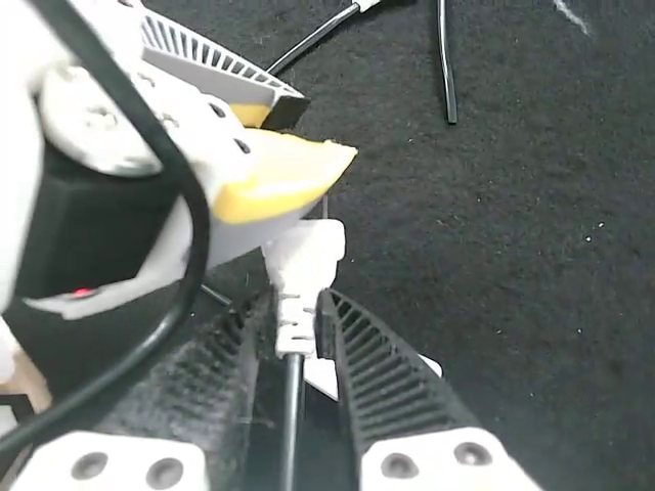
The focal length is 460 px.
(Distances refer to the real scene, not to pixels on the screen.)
A straight line from point 366,355 to point 591,237 would be 0.171 meters long.
A straight line from point 594,405 to point 487,269 would be 0.071 meters long.
A straight line from point 401,411 to point 178,423 would be 0.040 meters long.
The image puts point 591,237 at a depth of 0.221 meters.
